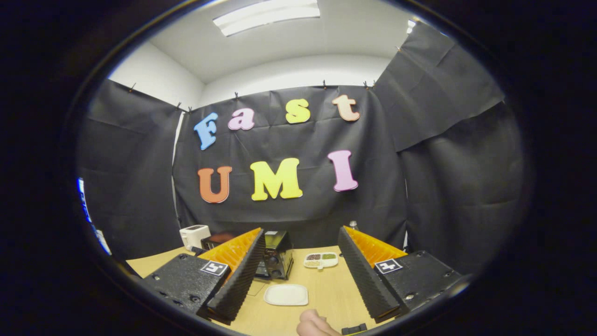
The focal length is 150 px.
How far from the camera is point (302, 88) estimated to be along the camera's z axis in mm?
1172

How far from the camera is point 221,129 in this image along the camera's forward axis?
1.085 m

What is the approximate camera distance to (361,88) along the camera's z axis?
1.135 meters

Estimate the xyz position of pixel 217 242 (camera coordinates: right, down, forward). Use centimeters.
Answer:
(-32.7, 32.1, 46.5)

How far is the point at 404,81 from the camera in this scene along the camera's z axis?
0.637 m

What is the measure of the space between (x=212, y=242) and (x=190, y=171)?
858 mm

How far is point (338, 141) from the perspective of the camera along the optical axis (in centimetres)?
103.3

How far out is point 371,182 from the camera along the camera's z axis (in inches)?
37.49

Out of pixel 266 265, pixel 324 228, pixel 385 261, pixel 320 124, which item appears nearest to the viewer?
pixel 385 261

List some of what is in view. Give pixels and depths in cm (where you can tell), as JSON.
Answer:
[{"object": "plate", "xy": [286, 294]}, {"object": "sectioned snack tray", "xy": [320, 261], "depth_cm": 58.1}, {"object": "oven", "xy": [276, 262], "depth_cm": 43.1}]

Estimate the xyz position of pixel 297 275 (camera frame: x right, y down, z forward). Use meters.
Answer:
(-0.010, 0.495, 0.482)

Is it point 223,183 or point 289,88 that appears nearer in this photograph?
point 223,183

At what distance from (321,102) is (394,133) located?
66.1 cm

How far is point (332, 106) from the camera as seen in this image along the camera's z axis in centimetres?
110.4

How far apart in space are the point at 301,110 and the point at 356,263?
1203 mm

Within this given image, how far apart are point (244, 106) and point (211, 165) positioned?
643mm

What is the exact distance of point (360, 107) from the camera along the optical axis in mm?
1078

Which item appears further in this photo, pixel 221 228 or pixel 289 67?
pixel 289 67
